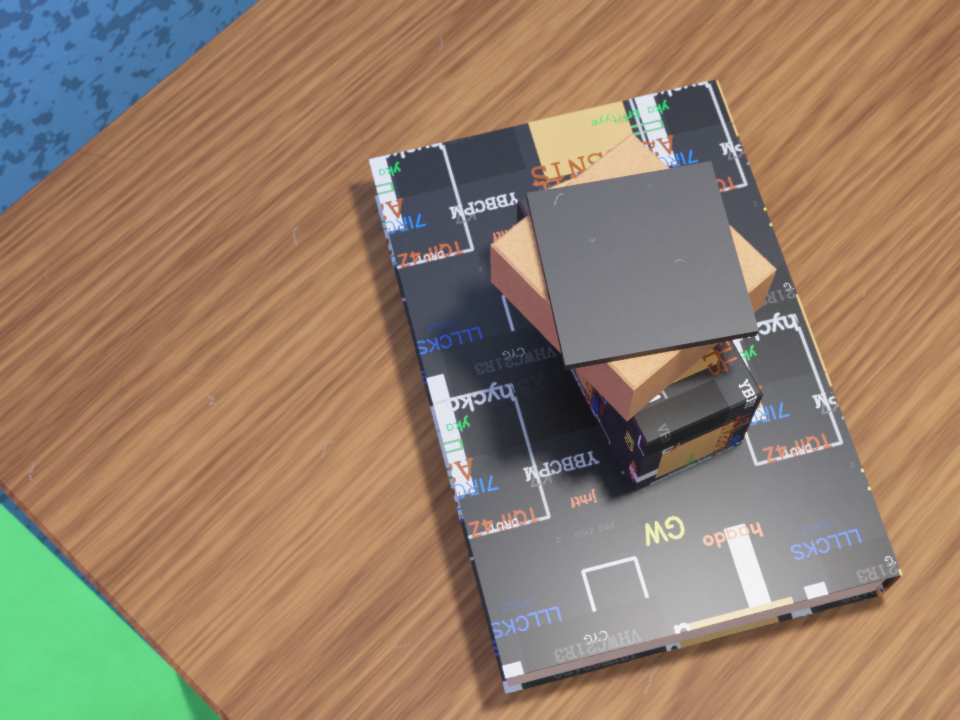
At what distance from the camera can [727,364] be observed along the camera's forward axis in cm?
46.9

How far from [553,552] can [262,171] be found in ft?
0.64

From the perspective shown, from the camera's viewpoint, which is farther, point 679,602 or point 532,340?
point 532,340

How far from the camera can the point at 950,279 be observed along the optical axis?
0.56 metres

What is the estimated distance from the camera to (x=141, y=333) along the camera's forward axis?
55.9cm

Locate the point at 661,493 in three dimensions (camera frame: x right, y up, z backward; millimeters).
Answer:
(60, -44, -503)

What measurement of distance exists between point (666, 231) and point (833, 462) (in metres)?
0.11

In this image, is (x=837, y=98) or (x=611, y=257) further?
(x=837, y=98)

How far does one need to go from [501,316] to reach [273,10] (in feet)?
0.58

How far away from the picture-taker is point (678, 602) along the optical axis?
0.49m

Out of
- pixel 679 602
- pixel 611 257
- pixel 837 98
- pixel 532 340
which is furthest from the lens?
pixel 837 98

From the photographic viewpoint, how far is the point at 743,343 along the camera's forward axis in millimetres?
523

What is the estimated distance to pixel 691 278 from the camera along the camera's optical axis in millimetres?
445

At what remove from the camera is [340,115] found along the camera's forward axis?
0.59 metres

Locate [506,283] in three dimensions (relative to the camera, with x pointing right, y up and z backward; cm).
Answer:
(0.8, 2.4, -46.8)

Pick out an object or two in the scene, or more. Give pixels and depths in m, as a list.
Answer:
- book [549, 454]: 0.508 m

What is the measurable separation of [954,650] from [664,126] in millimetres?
210

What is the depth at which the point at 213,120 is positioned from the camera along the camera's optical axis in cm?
59.3
